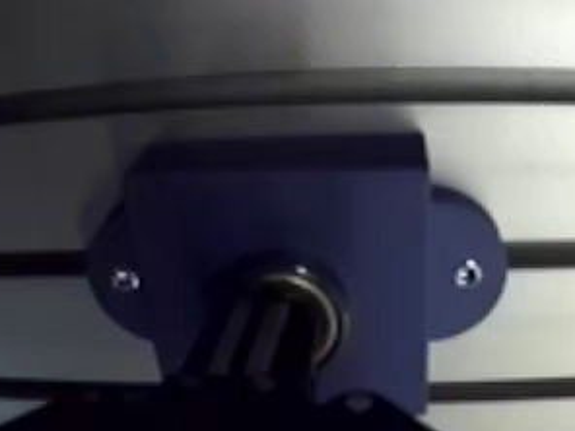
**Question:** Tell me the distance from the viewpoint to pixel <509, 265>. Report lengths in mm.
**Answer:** 209 mm.

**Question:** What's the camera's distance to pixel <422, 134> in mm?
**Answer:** 189 mm.

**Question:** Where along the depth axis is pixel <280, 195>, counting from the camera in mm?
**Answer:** 177 mm.

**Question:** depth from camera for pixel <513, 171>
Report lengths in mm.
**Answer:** 193 mm.

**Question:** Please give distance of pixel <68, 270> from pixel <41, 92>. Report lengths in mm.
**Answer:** 57 mm.

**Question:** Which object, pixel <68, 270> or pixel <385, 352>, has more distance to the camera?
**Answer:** Pixel <68, 270>.

